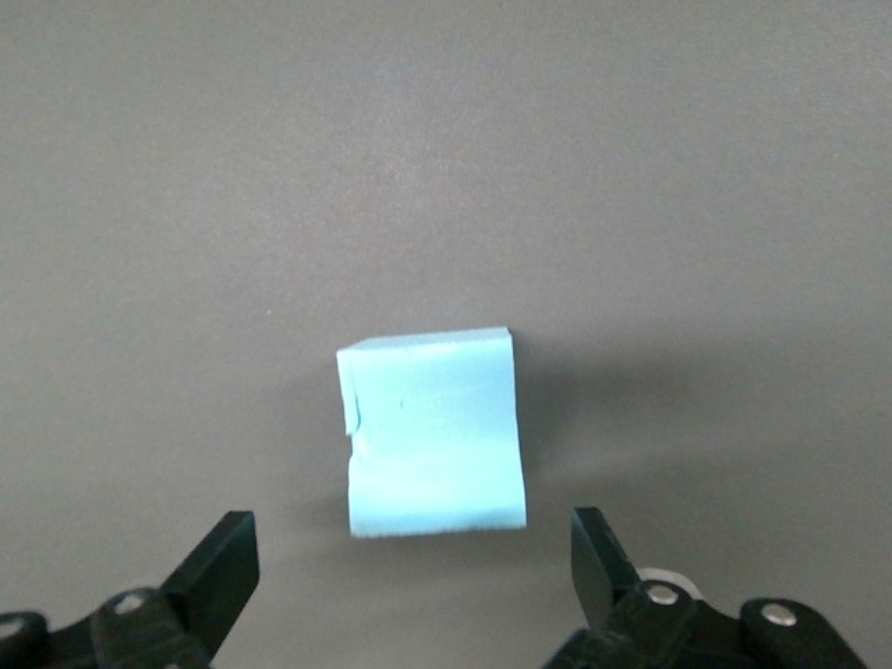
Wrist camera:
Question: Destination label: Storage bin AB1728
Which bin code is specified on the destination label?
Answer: AB1728

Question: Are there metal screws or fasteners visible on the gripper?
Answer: Yes, round silver-coloured fasteners are visible on the gripper.

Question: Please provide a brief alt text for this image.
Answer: A light blue block sits in front of the open black fingers of a gripper.

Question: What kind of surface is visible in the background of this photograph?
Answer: The background is a plain, smooth grey surface.

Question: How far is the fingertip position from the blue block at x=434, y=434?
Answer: Approx. 3 cm

